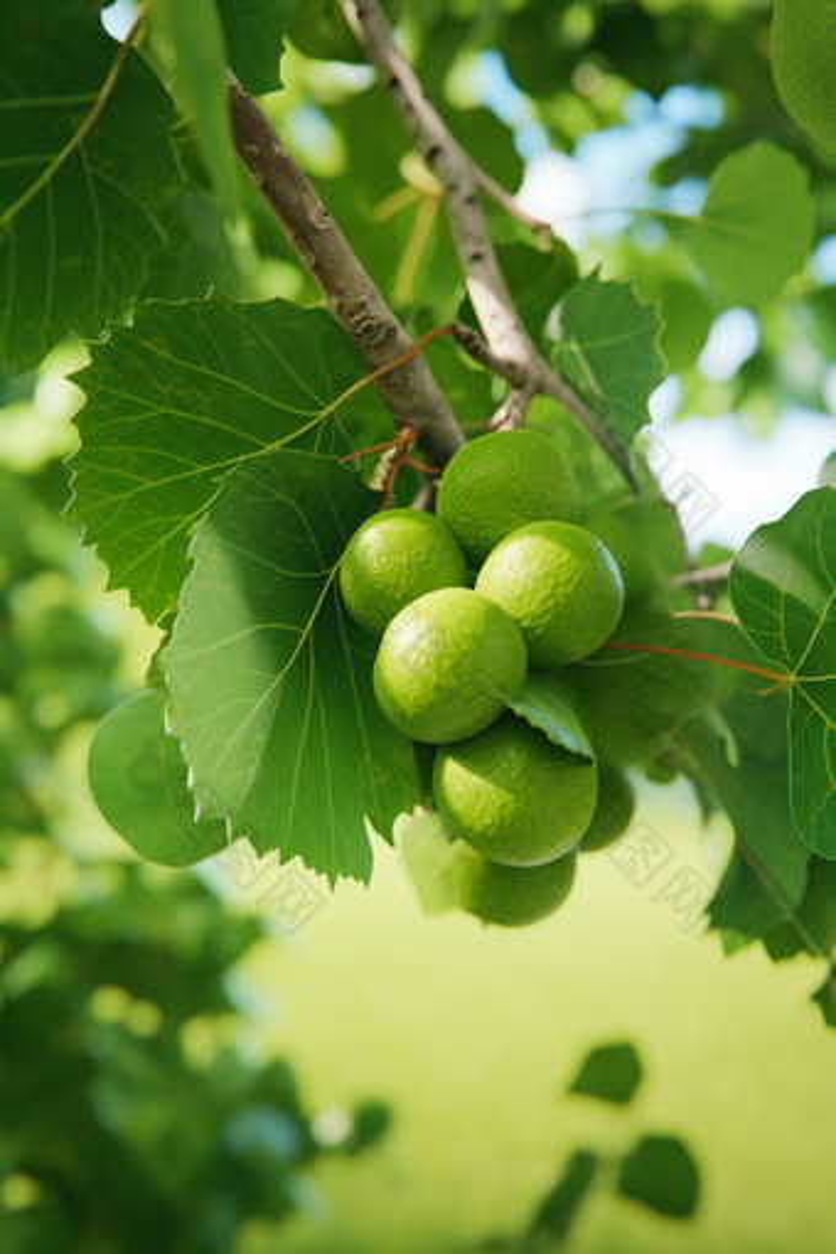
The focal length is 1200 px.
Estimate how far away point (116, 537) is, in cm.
35.0
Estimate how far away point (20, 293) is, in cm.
39.8
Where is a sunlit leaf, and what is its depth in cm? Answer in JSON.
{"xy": [286, 670], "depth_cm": 32.5}
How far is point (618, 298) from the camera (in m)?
0.434
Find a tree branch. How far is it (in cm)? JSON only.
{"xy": [345, 281], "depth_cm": 35.4}
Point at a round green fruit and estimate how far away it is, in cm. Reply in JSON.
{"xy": [515, 792], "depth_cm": 30.3}
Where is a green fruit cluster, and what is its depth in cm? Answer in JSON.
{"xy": [492, 657], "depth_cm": 29.8}
